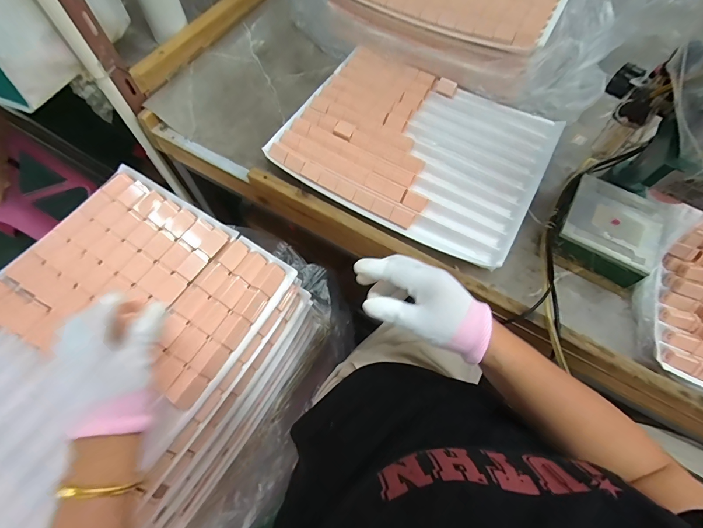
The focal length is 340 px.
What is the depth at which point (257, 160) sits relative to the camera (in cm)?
56.7

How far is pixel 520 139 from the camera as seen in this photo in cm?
55.4

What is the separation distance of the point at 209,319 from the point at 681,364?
0.579 meters

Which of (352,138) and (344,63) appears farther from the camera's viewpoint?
(344,63)

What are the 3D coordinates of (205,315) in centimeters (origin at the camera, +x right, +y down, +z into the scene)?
(-17.2, 6.0, 40.2)

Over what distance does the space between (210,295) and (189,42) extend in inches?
19.50

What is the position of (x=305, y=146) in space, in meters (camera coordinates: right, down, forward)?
(-0.071, -0.181, 0.528)

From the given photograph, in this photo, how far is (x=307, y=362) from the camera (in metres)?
0.642

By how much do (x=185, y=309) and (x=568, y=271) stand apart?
1.705 ft

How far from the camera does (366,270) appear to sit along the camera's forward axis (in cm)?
34.3

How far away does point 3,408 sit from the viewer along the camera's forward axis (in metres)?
0.380

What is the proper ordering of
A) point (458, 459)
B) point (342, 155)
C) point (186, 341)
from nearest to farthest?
point (458, 459) → point (186, 341) → point (342, 155)

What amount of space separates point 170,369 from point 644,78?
0.671 metres

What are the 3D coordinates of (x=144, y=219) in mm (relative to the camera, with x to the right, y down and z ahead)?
(-271, -59, 451)

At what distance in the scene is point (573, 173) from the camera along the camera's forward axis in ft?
1.815

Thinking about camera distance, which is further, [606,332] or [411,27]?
[411,27]

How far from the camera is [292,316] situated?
48.8 cm

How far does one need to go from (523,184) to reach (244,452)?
0.630 metres

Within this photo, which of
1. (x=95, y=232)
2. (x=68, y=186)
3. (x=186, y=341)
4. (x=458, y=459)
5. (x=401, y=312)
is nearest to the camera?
(x=458, y=459)

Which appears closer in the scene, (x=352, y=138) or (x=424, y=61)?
(x=352, y=138)

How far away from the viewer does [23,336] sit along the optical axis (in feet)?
1.242

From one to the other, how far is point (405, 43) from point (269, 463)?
75.3 centimetres

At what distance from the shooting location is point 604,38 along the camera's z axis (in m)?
0.577
